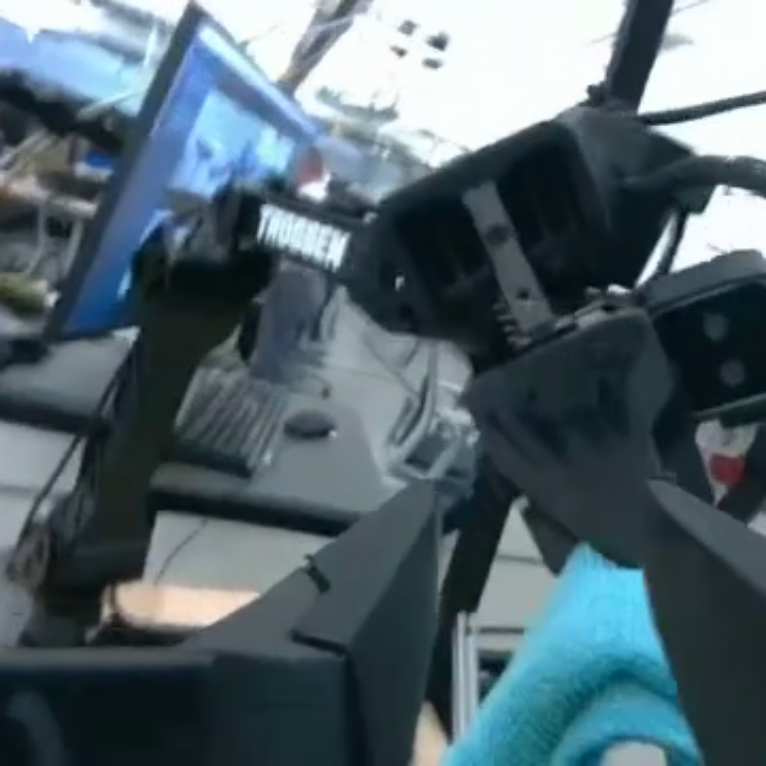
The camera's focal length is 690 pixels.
Is the cloth at (577, 679) at a distance of less than 1 in from the tips of the gripper fingers?
No
